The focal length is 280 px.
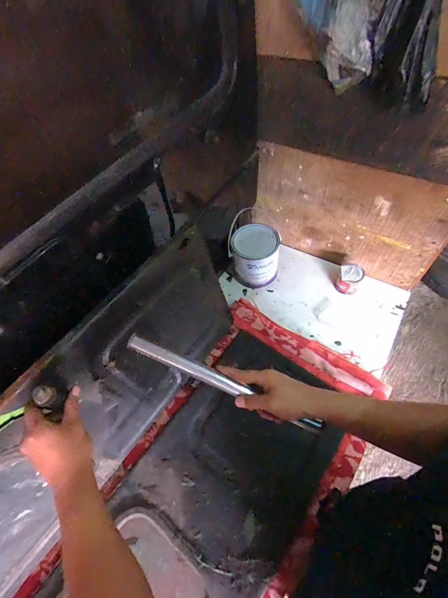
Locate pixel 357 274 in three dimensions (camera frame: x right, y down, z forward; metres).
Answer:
(0.396, -0.074, 0.841)

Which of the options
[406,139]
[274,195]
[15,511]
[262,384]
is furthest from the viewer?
[274,195]

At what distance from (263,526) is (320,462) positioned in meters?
0.180

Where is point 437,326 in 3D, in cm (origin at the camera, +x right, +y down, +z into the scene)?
(108.5, 14.1, 144.2)

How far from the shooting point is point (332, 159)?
27.72 inches

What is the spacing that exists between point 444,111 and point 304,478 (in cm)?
77.4

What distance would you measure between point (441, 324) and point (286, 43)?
1.463m

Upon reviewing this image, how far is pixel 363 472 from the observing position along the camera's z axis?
0.630 metres

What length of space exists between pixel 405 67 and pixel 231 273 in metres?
0.648

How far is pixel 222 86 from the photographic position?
2.153ft

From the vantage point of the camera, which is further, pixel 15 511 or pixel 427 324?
pixel 427 324

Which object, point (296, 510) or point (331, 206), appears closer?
point (296, 510)

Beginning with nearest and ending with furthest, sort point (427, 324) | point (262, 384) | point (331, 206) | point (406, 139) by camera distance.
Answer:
point (262, 384)
point (406, 139)
point (331, 206)
point (427, 324)

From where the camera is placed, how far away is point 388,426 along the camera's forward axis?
0.384 metres

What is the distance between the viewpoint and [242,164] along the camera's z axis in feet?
2.756

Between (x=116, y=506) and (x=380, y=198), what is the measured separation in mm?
942

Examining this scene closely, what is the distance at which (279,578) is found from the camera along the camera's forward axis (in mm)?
546

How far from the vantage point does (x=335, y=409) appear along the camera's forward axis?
15.80 inches

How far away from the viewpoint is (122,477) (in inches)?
26.84

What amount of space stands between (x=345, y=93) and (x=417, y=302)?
4.212ft

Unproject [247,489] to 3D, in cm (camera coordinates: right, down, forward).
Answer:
(5.4, 42.8, 63.7)

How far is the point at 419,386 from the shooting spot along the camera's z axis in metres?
1.300

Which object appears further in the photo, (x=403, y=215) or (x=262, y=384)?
(x=403, y=215)
